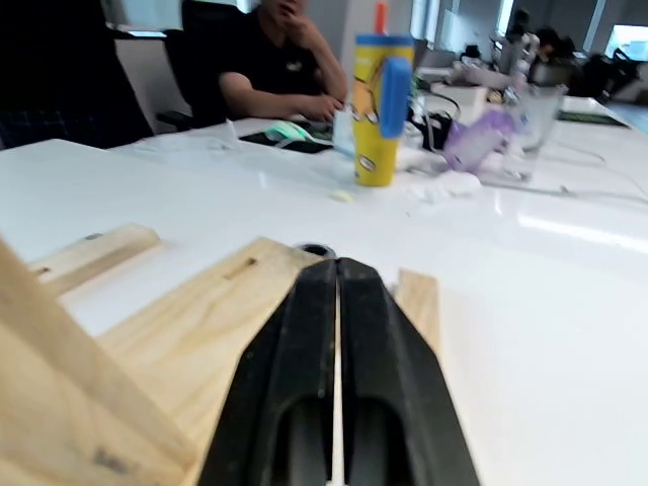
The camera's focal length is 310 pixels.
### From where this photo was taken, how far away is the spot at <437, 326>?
Depth: 22.8 cm.

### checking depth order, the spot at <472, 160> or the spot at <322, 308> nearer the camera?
The spot at <322, 308> is closer.

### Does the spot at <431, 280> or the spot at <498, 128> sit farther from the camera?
Looks like the spot at <498, 128>.

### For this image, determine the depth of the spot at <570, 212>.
It's 44.4 cm away.

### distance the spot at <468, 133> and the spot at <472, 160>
Straight line: 4.8 cm.

